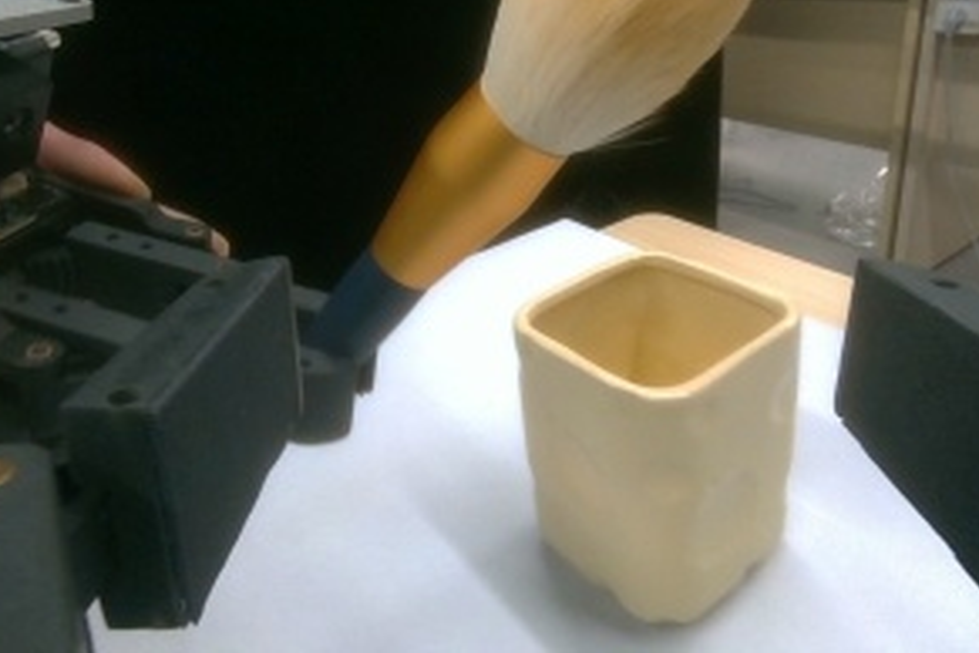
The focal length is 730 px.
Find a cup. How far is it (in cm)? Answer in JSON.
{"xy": [657, 345], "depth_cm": 31.4}
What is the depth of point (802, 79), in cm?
168.4
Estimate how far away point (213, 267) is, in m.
0.200
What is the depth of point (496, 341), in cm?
45.5
